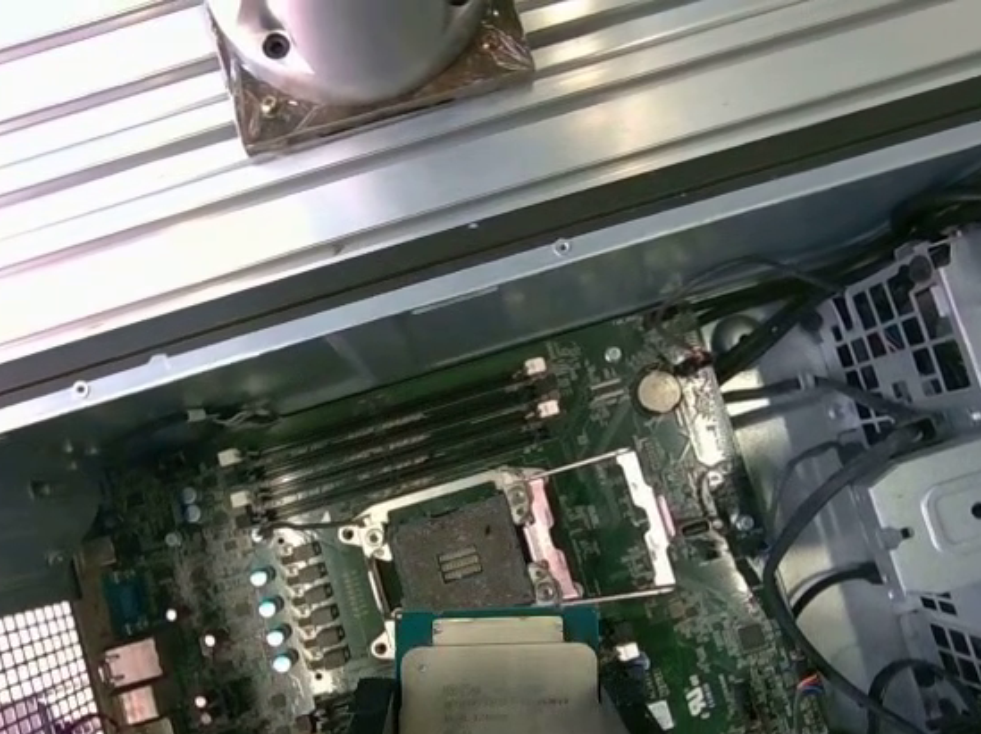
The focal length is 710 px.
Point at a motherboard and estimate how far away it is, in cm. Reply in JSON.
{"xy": [556, 472], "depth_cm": 33.6}
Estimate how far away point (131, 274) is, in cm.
37.0
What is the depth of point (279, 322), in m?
0.195
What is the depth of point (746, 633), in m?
0.330
